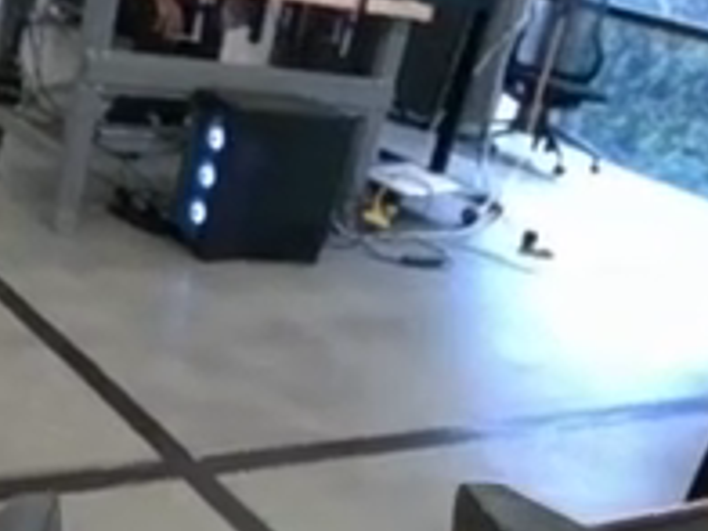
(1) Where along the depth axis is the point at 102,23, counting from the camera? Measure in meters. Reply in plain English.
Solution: From the lens, the point at 102,23 is about 3.049 m away.
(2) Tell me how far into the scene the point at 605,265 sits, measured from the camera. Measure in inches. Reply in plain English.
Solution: Along the camera's viewing axis, the point at 605,265 is 180.2 in out.
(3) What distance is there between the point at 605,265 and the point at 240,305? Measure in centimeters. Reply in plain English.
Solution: Straight-line distance, the point at 605,265 to the point at 240,305: 185.6 cm.
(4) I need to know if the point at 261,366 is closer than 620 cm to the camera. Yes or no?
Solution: Yes
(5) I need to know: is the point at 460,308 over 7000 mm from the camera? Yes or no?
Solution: No
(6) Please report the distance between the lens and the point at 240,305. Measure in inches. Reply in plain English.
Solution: Relative to the camera, the point at 240,305 sits at a depth of 125.2 in.
